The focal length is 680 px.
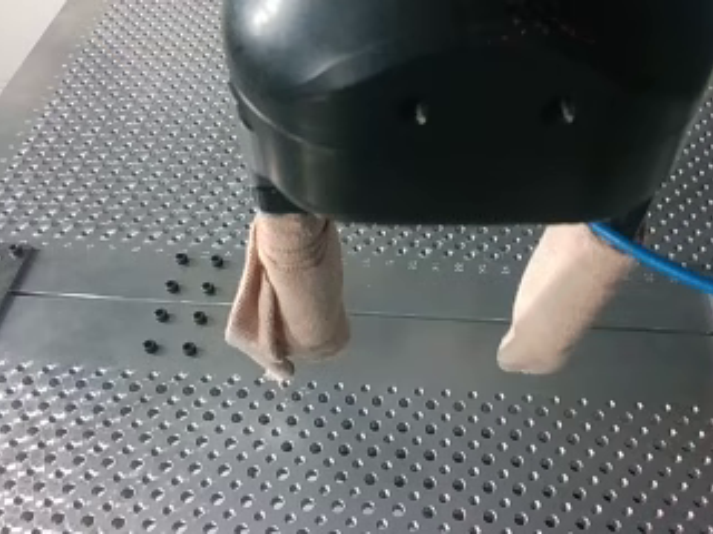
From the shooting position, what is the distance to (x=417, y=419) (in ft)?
1.582

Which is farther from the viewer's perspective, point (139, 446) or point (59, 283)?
point (59, 283)

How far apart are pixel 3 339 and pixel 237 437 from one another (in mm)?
211

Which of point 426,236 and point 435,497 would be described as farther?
point 426,236

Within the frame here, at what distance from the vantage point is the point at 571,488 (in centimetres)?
44.5

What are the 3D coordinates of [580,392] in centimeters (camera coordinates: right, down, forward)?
(16.6, 9.3, 49.2)

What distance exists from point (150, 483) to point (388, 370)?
0.183m

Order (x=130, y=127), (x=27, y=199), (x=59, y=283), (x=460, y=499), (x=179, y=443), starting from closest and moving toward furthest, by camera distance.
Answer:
1. (x=460, y=499)
2. (x=179, y=443)
3. (x=59, y=283)
4. (x=27, y=199)
5. (x=130, y=127)

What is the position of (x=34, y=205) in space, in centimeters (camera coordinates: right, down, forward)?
(-29.2, -5.5, 63.9)

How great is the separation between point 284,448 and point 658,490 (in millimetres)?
257

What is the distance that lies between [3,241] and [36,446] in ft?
0.701

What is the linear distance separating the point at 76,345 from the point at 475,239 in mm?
338

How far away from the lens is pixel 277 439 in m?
0.477

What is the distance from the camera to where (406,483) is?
1.482ft

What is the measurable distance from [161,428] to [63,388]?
0.084 metres

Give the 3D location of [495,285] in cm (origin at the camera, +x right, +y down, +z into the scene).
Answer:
(11.7, 1.6, 56.1)

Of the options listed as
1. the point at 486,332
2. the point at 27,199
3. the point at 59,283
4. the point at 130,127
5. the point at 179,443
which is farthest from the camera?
the point at 130,127

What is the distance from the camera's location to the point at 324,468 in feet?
1.512

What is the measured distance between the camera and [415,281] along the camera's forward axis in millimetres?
567

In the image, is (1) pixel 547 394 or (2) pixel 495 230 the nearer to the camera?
(1) pixel 547 394

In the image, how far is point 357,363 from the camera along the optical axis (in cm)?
51.6

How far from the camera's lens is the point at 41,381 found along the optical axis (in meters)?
0.517

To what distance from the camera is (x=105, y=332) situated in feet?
1.782
